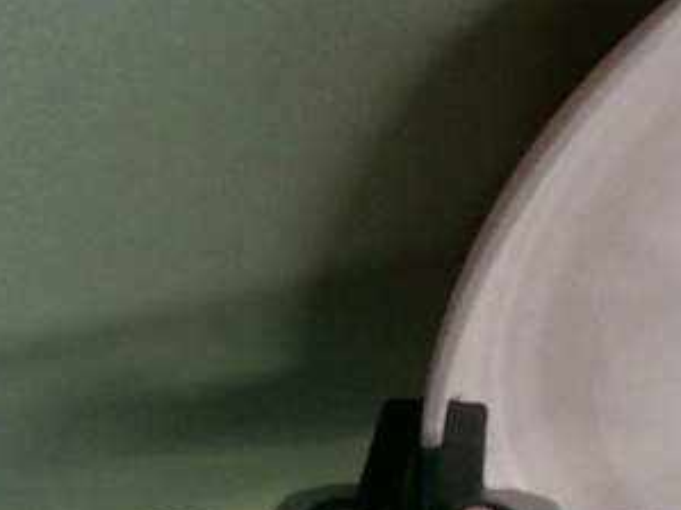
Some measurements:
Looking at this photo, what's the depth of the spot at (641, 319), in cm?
Around 16.0 centimetres.
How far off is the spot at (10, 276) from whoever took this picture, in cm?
Around 14.3 centimetres.
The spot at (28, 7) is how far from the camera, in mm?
Around 122 millimetres.
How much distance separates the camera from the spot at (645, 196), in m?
Around 0.146 metres.
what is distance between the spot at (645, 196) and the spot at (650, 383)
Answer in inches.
Around 1.7 inches.
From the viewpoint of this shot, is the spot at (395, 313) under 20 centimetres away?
Yes.
